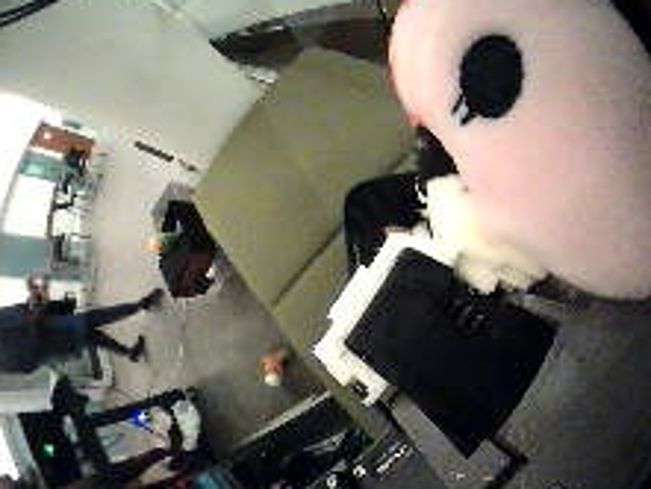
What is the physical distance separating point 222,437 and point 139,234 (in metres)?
2.056

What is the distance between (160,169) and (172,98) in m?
1.718

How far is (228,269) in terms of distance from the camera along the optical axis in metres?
1.226

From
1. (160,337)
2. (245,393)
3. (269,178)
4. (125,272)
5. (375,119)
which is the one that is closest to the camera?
(375,119)

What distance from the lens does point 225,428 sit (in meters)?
1.068

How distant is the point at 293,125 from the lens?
0.631 metres

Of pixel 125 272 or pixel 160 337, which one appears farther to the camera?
pixel 125 272

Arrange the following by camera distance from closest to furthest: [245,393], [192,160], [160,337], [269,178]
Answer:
1. [269,178]
2. [192,160]
3. [245,393]
4. [160,337]

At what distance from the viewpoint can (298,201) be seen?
58.0 centimetres

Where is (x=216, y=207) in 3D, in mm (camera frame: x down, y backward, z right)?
(-132, -706, -371)

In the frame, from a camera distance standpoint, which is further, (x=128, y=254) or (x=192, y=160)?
(x=128, y=254)

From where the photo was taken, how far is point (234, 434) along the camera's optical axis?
1038mm

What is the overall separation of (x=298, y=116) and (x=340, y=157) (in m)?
0.217

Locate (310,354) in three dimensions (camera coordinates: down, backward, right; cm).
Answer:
(27.1, -50.6, -3.2)

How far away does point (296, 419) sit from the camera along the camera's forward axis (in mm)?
595

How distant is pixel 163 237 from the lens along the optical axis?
3.470 feet

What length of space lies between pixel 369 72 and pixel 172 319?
188.1 cm

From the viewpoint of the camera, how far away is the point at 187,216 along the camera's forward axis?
3.398 feet

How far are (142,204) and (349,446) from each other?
2688mm

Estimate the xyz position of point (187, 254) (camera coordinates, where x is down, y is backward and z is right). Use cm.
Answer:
(4.3, -99.2, -69.6)

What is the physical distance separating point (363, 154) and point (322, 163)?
0.109 m

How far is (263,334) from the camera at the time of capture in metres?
1.069

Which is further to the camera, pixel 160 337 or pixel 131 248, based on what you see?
pixel 131 248
